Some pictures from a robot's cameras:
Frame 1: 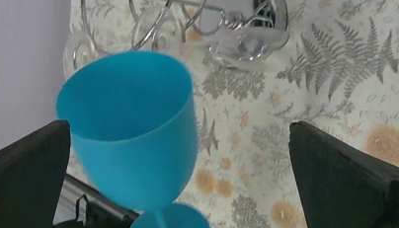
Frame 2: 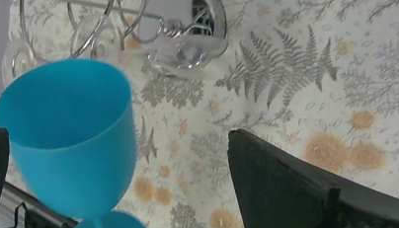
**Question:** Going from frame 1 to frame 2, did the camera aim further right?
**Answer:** yes

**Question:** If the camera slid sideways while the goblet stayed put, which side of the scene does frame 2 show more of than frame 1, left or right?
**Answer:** right

